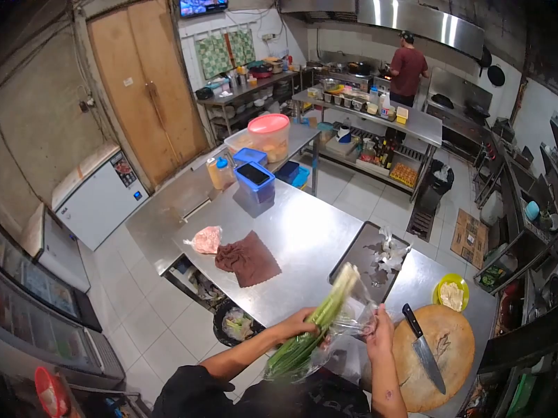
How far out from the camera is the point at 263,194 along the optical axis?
0.971 metres

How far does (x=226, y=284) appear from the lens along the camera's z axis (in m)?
0.742

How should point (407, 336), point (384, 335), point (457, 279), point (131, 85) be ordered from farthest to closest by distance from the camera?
point (131, 85), point (457, 279), point (407, 336), point (384, 335)

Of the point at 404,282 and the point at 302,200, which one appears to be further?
the point at 302,200

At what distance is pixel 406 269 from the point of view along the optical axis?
0.698 metres

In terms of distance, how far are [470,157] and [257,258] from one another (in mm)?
2885

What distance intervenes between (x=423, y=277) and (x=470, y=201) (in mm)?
1831

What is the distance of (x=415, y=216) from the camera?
1.707 meters

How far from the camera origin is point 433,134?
1.336m

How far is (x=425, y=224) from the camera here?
1.634m

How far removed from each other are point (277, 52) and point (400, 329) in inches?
120.28

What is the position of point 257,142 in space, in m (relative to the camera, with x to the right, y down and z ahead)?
(-0.126, -0.390, 1.215)

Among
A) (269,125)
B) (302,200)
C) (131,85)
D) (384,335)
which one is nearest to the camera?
(384,335)

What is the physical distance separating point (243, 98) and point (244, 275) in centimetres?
230.5

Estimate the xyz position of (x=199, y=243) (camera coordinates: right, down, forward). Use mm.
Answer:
(-331, 145, 842)

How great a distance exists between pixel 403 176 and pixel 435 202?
15.81 inches

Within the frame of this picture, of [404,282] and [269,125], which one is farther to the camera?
[269,125]

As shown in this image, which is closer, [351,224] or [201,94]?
[351,224]

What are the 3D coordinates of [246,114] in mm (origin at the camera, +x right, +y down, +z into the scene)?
(-400, -1181, 2470)

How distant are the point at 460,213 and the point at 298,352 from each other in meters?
2.162

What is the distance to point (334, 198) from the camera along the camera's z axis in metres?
2.043

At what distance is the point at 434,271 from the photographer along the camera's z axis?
2.197 ft

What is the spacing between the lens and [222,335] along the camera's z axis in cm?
109.9
